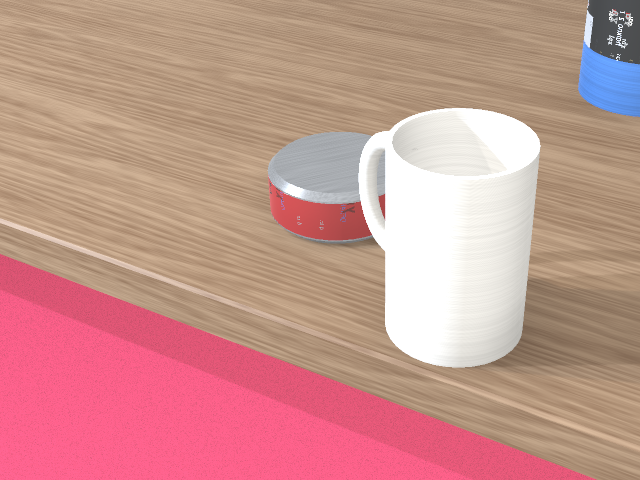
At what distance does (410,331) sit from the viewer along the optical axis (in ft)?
1.630

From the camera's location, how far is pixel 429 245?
1.516 ft

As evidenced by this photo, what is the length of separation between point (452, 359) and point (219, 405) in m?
1.259

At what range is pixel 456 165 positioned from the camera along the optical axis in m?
0.512

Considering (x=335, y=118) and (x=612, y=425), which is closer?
(x=612, y=425)

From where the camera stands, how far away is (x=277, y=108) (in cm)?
75.1

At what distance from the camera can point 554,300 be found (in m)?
0.540

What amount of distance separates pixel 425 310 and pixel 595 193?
0.203 m

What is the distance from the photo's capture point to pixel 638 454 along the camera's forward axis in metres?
0.448

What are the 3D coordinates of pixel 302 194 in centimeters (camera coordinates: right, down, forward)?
(-1.0, -2.6, 57.9)

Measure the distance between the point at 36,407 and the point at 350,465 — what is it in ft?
1.832

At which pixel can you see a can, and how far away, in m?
(322, 187), 0.580 m

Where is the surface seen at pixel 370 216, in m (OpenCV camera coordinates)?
(0.027, -0.013, 0.543)

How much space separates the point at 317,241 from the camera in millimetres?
594

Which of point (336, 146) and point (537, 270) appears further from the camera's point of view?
point (336, 146)

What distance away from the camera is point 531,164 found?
0.450 meters

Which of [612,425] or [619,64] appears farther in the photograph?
[619,64]

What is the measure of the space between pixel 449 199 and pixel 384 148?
2.98 inches
